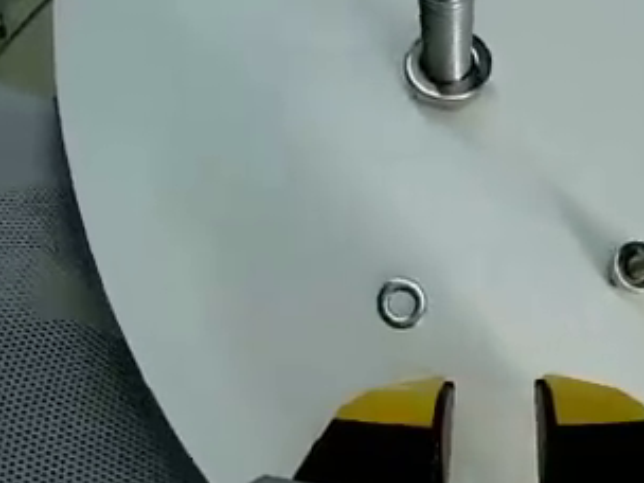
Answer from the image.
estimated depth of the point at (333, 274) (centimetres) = 18.2
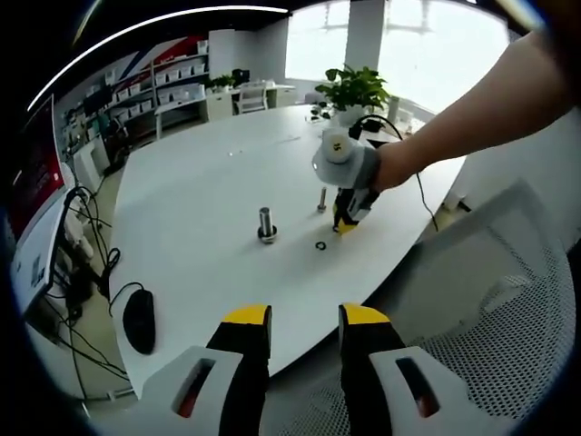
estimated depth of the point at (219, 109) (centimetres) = 274.5
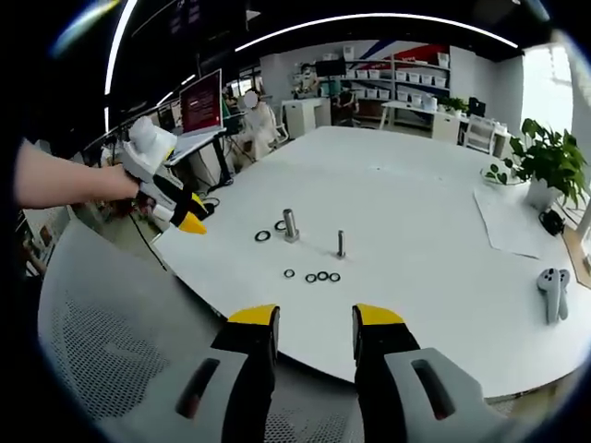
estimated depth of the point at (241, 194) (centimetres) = 58.0
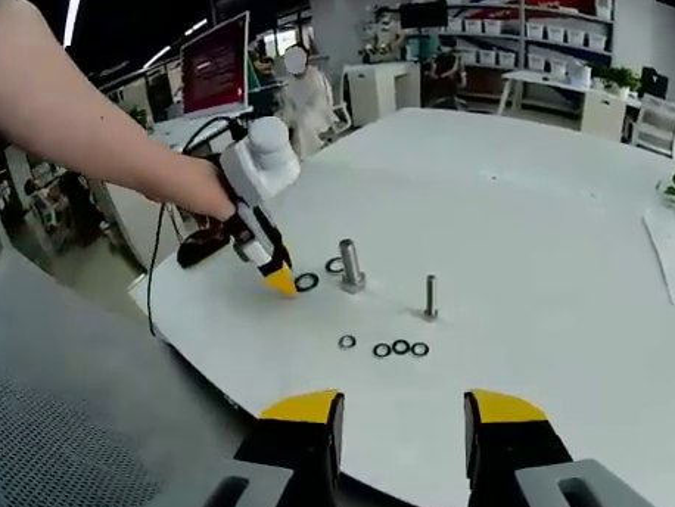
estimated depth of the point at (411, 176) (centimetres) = 63.1
